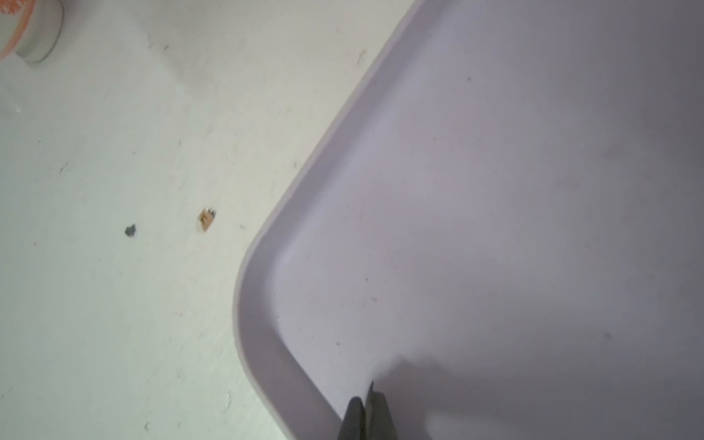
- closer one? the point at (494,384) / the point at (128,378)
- The point at (494,384)
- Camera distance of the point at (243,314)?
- 12 cm
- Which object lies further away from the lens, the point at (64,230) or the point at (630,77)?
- The point at (64,230)
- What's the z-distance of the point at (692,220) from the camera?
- 8 cm
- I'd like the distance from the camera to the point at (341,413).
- 10 cm
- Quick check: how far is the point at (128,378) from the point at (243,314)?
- 8 cm
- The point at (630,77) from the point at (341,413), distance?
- 13 cm
